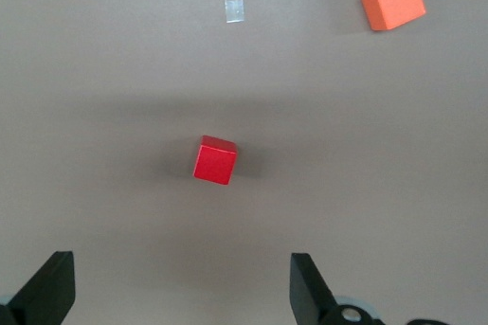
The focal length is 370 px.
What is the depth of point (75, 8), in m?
0.498
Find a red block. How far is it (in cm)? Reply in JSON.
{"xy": [217, 155], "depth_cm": 49.1}
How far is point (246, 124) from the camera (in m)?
0.530
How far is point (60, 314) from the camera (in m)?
0.134
